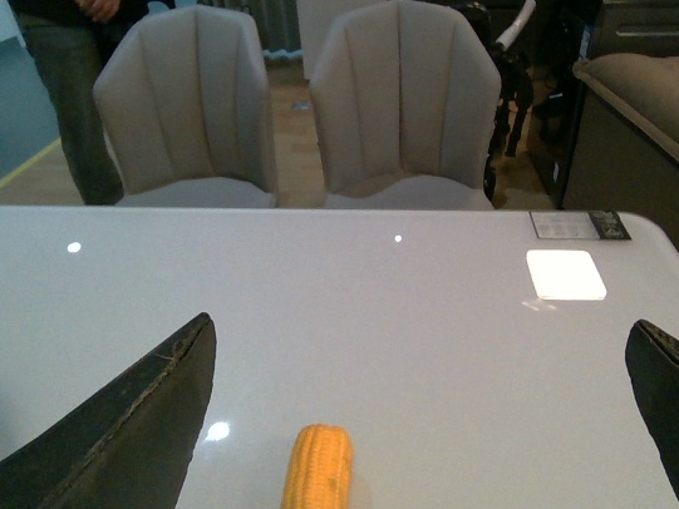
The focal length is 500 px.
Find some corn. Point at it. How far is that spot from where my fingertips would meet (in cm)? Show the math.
Where the fingertips would meet: pixel (418, 334), depth ≈ 10.0 cm
Corn: pixel (318, 473), depth ≈ 36.2 cm
Forward = object depth - fingertip depth = 36.2 - 10.0 = 26.2 cm
Right of the fingertips ≈ -5.3 cm
Down from the fingertips ≈ 16.0 cm
Distance = √(forward² + right² + down²) = √(26.2² + (-5.3)² + 16.0²) = 31.2 cm
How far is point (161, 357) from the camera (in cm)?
8.3
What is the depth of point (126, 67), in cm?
109.6
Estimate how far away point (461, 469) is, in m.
0.432
